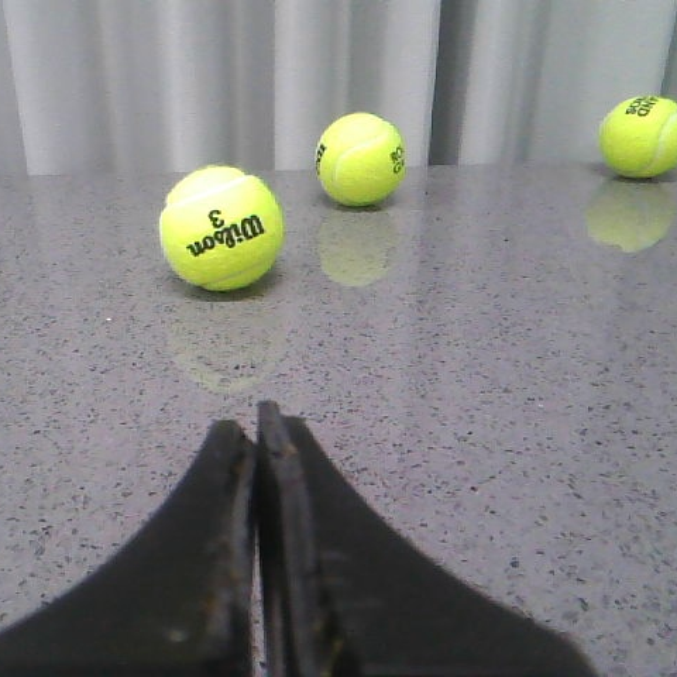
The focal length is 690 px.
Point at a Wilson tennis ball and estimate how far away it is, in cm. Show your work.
Location: (645, 133)
Edges: (645, 96), (645, 177)
Size in the image = 177 - 96 = 81 px
True size ≈ 6.4 cm
Distance from the camera = focal length · true size / size in the image = 690 · 6.4 / 81 = 54.5 cm
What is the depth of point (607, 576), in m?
0.199
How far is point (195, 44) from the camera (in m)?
0.611
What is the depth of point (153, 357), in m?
0.327
